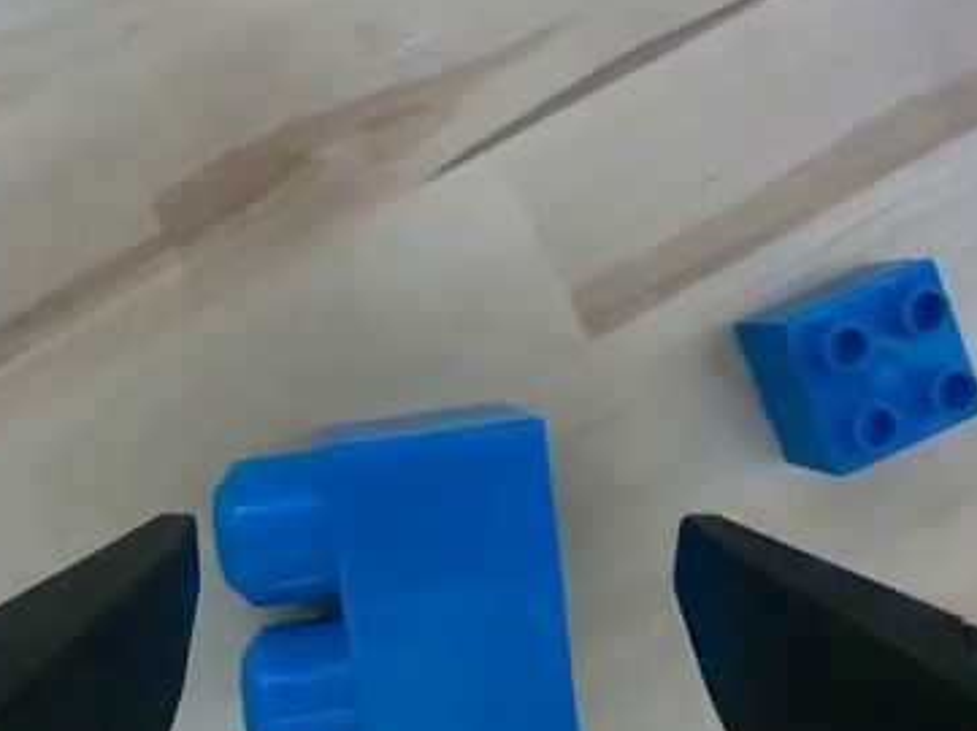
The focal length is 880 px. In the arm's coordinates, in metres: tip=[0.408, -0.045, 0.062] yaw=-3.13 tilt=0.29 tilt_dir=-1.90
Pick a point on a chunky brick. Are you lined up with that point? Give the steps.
Chunky brick: at (407, 602)
Going straight down, the gripper lands at: (402, 494)
Offset right in the picture ~ 0.001 m
Offset up in the picture ~ -0.018 m
Picture right, in the arm's axes = (cos(yaw), sin(yaw)) = (cos(-3.13), sin(-3.13)) = (-1.000, -0.012)
Picture up, in the arm's axes = (-sin(yaw), cos(yaw)) = (0.012, -1.000)
Move = offset right * picture right + offset up * picture up = 0.001 * (-1.000, -0.012) + (-0.018) * (0.012, -1.000) = (-0.001, 0.018) m
New position = tip + move = (0.408, -0.045) + (-0.001, 0.018) = (0.407, -0.027) m
Distance to move = sqrt((-0.001)**2 + 0.018**2) = 0.018 m
Lined up (within 0.02 m)? 0.018 < 0.02, so yes
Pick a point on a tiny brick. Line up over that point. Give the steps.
Tiny brick: at (861, 369)
Going straight down, the gripper lands at: (402, 494)
Offset right in the picture ~ 0.084 m
Offset up in the picture ~ 0.020 m
Picture right, in the arm's axes = (cos(yaw), sin(yaw)) = (cos(-3.13), sin(-3.13)) = (-1.000, -0.012)
Picture up, in the arm's axes = (-sin(yaw), cos(yaw)) = (0.012, -1.000)
Move = offset right * picture right + offset up * picture up = 0.084 * (-1.000, -0.012) + 0.020 * (0.012, -1.000) = (-0.084, -0.021) m
New position = tip + move = (0.408, -0.045) + (-0.084, -0.021) = (0.324, -0.066) m
Distance to move = sqrt((-0.084)**2 + (-0.021)**2) = 0.087 m
Lined up to begin with (within 0.02 m)? 0.087 >= 0.02, so no
